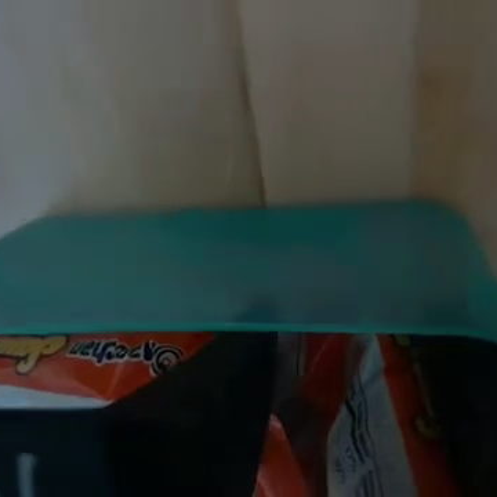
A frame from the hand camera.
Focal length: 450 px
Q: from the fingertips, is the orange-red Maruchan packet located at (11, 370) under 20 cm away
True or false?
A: true
